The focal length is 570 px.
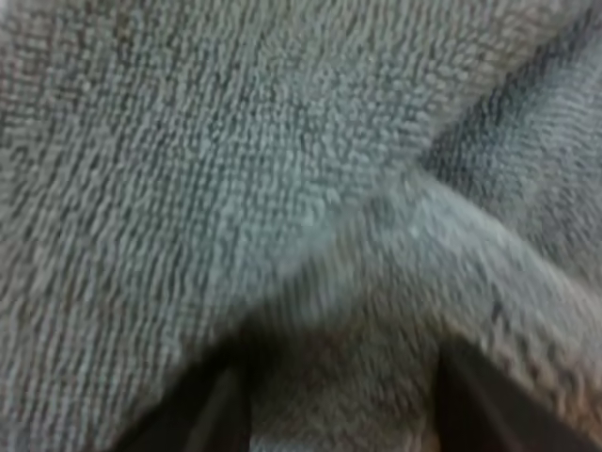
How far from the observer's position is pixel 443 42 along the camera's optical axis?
0.331 ft

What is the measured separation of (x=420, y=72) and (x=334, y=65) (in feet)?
0.05

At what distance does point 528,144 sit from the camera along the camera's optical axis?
10.7 centimetres

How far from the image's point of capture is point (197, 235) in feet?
0.31

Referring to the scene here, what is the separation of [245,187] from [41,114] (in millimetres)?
34

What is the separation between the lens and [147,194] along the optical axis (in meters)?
0.09

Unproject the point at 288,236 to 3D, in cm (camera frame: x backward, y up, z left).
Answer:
(-9.7, 0.0, 0.4)

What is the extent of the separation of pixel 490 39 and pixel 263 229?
53mm

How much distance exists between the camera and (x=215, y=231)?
0.10 meters

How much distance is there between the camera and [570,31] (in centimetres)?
10.8

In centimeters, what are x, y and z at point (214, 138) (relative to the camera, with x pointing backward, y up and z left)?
(-9.6, 1.6, 1.6)

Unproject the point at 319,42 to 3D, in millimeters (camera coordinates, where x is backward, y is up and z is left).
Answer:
(-99, 33, -1)

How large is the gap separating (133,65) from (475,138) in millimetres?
61

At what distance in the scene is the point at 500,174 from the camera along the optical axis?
10.7 cm

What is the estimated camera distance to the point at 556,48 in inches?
4.22

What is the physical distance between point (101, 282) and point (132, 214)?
0.040ft

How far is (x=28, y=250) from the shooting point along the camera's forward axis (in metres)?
0.09
